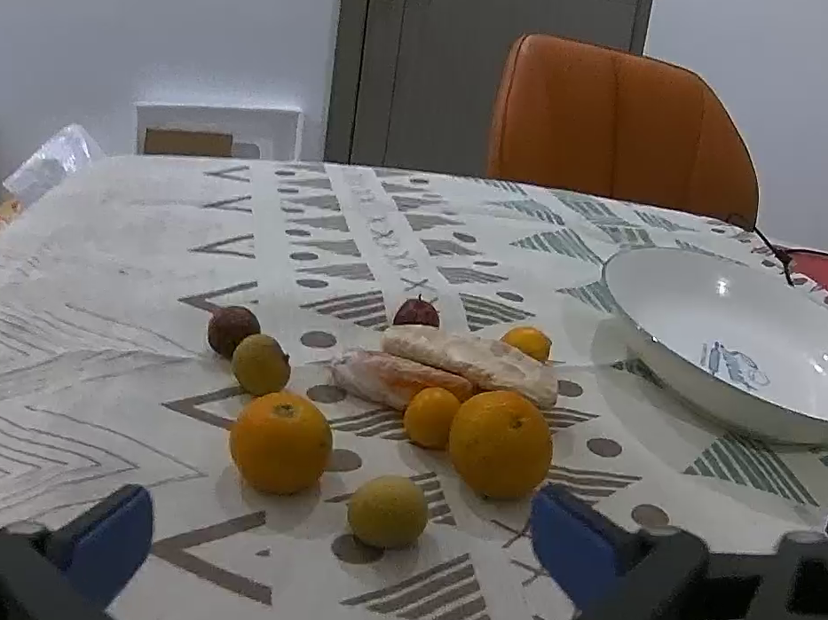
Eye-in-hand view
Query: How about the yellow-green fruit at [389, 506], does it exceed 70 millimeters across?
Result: no
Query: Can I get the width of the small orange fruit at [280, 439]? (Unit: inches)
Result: roughly 1.5 inches
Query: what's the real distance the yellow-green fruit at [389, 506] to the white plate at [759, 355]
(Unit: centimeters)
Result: roughly 31.3 centimeters
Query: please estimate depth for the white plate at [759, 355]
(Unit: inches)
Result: roughly 15.2 inches
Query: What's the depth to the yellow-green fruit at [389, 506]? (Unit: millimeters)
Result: roughly 228 millimeters
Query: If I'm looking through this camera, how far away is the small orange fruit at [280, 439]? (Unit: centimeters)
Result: roughly 24.0 centimeters
